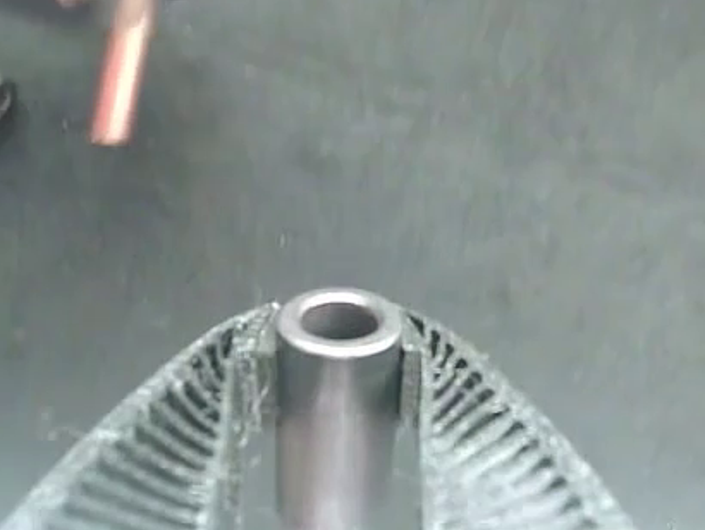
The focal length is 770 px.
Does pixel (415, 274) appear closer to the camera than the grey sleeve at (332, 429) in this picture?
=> no
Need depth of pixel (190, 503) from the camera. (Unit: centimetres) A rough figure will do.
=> 9 centimetres
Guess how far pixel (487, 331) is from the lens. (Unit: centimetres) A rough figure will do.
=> 24 centimetres
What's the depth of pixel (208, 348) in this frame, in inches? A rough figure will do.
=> 5 inches
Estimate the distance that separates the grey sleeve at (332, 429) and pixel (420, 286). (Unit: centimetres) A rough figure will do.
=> 12 centimetres
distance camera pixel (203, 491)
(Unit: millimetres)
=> 93 millimetres
